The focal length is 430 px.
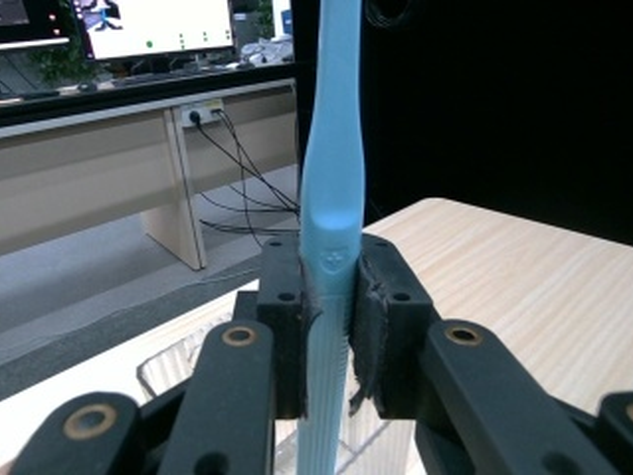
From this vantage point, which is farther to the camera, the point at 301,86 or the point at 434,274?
the point at 301,86

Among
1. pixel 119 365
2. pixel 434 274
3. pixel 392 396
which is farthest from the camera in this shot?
pixel 434 274

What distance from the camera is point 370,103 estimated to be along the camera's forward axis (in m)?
1.34

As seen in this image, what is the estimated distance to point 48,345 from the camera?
1.40 metres

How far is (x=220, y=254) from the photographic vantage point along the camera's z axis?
1.89 metres

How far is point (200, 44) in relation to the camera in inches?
71.97

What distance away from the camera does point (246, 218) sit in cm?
199.0

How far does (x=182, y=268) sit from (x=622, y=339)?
5.441 ft

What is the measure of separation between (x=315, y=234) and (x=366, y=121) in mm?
1331

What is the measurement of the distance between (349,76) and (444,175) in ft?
4.03

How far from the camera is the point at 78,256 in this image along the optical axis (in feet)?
6.39

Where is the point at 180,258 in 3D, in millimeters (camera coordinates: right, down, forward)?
(-595, 91, 1851)

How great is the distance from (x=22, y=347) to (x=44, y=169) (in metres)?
0.61

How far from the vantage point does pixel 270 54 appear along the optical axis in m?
1.94

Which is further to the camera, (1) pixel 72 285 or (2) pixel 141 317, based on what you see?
(1) pixel 72 285

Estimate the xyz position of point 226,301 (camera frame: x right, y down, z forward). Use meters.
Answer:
(-0.094, 0.067, 0.444)

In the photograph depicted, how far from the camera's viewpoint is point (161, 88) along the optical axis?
38.95 inches
